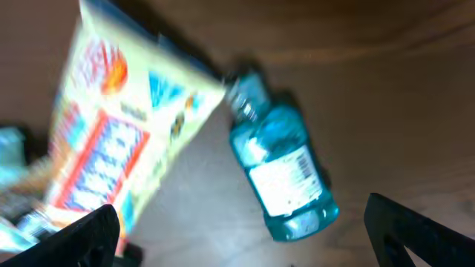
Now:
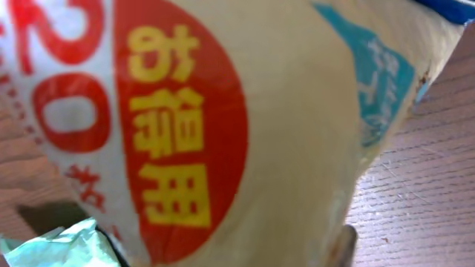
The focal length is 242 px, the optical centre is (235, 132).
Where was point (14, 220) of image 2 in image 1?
out of view
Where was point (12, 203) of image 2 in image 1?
out of view
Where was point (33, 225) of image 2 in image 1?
out of view
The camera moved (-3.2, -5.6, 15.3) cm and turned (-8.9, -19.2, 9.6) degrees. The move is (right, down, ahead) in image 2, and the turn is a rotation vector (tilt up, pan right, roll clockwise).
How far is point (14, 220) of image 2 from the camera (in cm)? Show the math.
Match in image 1: out of view, so can't triangulate
Depth by eye ≈ 17.4 cm
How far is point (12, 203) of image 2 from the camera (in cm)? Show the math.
Match in image 1: out of view, so can't triangulate
Depth by eye ≈ 16.7 cm
